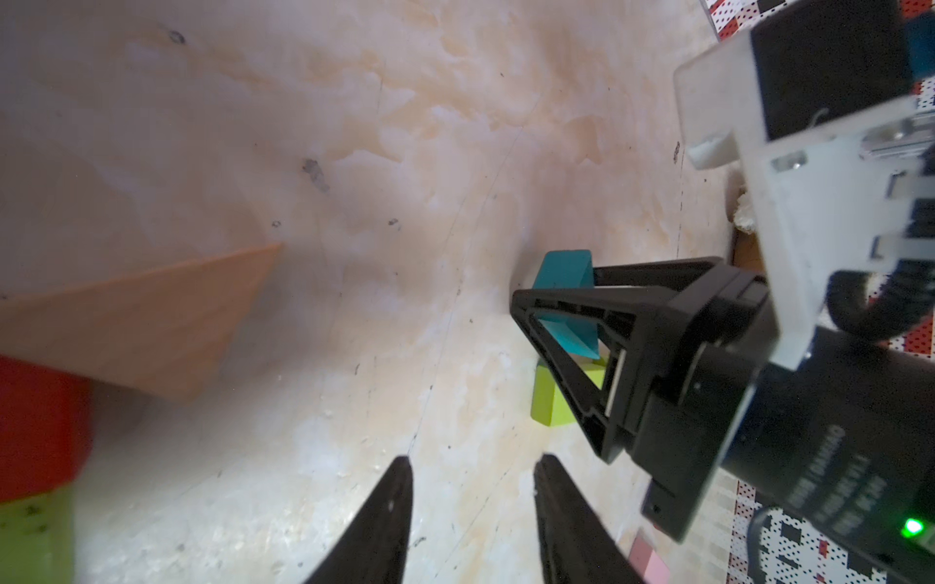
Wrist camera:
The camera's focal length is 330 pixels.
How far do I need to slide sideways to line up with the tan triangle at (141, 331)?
69 millimetres left.
